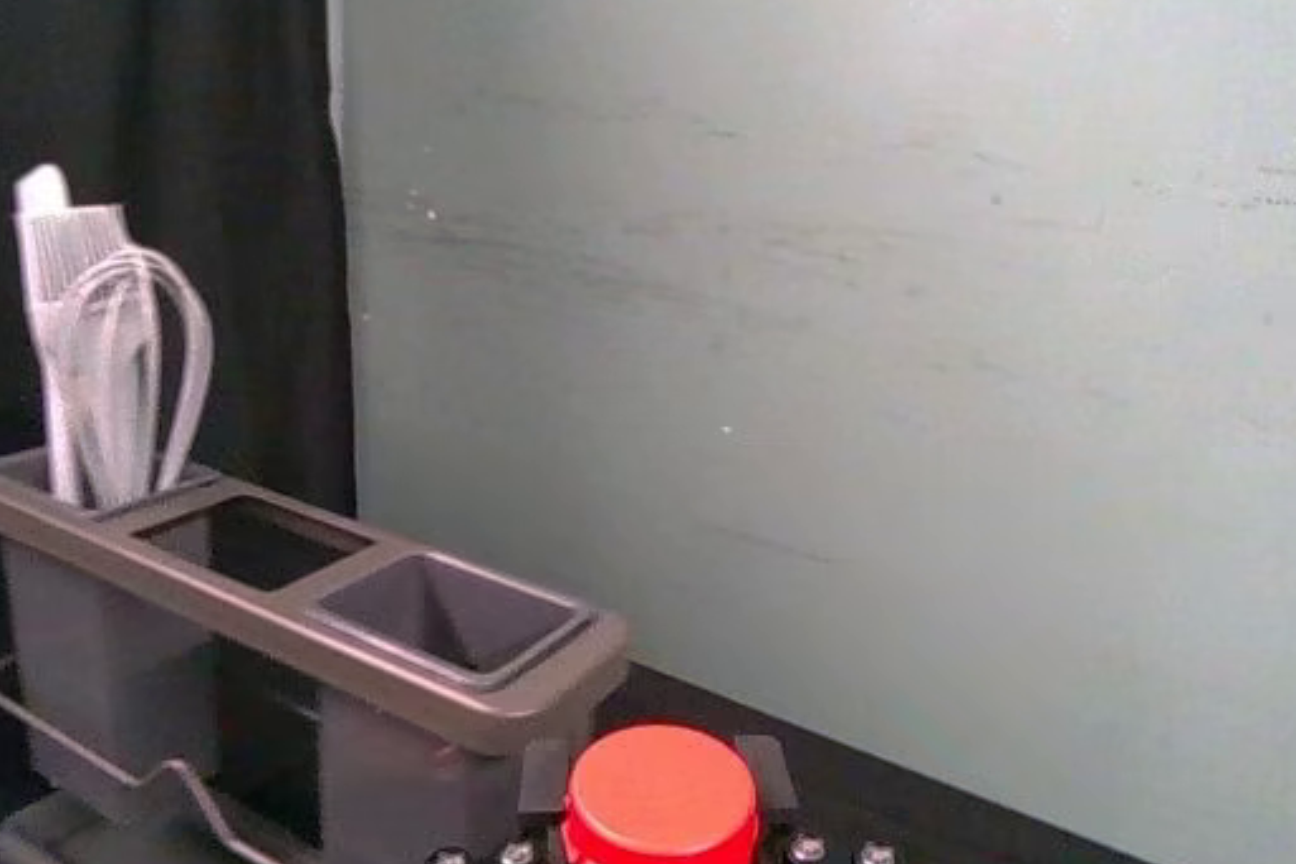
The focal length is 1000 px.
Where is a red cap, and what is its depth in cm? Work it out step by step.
Location: (663, 832)
Opposite edges: (564, 834), (757, 857)
Size in the image = √((757 − 564)² + (857 − 834)²) = 194 px
True size ≈ 2.6 cm
Distance from the camera = focal length × true size / size in the image = 1000 × 2.6 / 194 = 13.4 cm
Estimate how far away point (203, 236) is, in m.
0.932
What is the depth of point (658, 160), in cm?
80.6
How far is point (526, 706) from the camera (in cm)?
23.2
